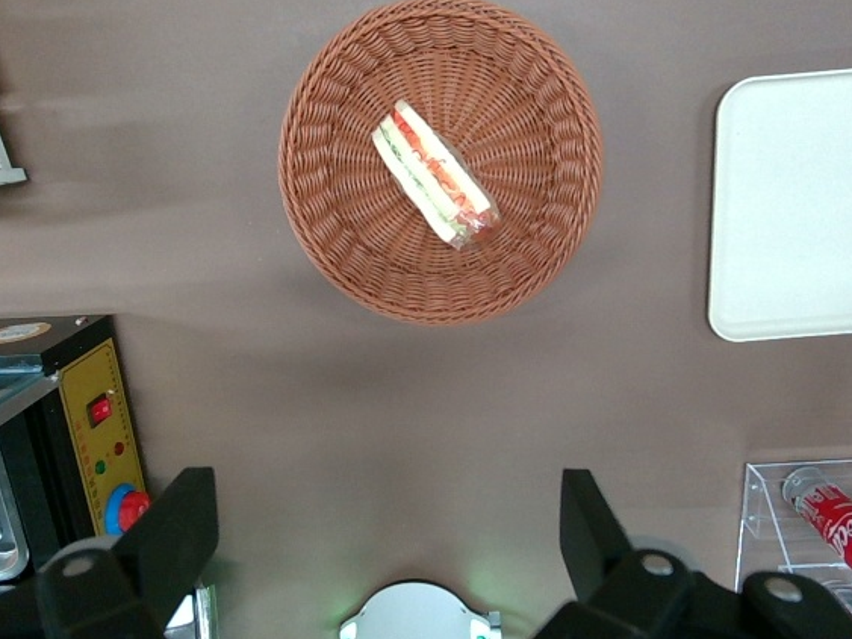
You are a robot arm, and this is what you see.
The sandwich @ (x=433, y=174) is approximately 2.1 in in width.
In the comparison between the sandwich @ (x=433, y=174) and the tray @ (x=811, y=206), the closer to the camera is the sandwich.
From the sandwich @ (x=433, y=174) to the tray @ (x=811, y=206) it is 15.4 in.
